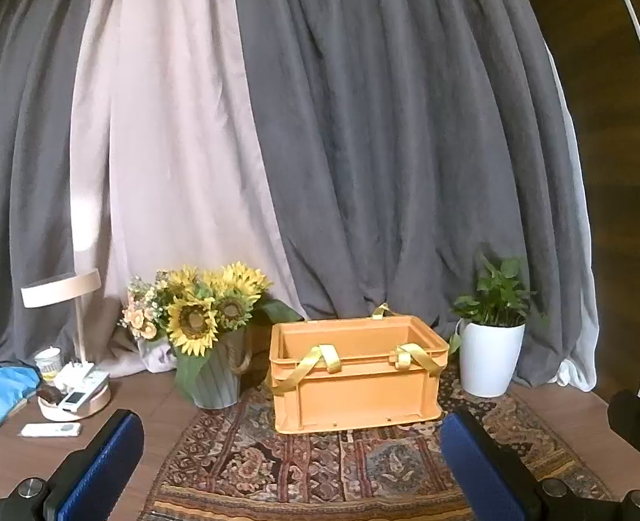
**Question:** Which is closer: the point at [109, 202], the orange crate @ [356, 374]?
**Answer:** The orange crate @ [356, 374]

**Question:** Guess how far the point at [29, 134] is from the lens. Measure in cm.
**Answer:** Roughly 64.7 centimeters

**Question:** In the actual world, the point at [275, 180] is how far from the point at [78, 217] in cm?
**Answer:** Roughly 47.9 centimeters

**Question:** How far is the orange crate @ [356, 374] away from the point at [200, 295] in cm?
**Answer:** Roughly 28.2 centimeters

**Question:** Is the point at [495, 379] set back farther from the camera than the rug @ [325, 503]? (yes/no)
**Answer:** Yes

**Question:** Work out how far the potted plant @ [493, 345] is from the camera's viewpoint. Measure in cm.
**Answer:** Roughly 61.4 centimeters

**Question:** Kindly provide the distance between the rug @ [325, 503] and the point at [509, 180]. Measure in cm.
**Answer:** Roughly 67.8 centimeters

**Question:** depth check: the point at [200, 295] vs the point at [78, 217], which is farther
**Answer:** The point at [78, 217]

